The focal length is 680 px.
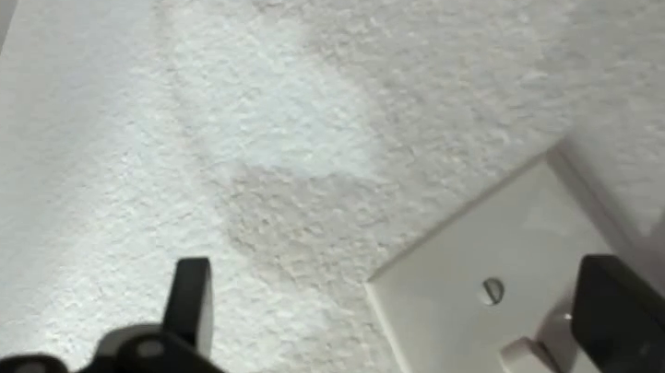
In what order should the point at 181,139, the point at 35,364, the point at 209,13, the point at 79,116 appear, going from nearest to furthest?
the point at 35,364, the point at 181,139, the point at 209,13, the point at 79,116

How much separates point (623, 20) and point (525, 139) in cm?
4.0

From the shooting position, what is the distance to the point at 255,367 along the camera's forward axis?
23.1cm

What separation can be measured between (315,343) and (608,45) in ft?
0.401

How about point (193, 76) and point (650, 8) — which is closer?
point (650, 8)

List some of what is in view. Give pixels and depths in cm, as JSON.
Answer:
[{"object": "white plate", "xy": [461, 325], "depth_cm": 18.7}]

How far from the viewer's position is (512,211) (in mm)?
189

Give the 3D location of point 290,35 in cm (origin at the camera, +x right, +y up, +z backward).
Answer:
(-1.8, 6.2, -28.1)

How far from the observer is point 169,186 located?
0.985 ft

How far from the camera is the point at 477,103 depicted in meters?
0.212

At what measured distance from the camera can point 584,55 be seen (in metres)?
0.196

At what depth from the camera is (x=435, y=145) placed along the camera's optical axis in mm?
216

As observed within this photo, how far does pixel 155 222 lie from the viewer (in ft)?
0.975

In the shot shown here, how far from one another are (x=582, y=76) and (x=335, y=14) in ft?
0.348

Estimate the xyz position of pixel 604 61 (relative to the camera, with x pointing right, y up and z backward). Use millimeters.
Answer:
(73, 34, -192)

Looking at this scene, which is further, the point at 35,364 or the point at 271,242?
the point at 271,242

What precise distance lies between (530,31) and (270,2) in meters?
0.128

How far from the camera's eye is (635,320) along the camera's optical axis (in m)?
0.141
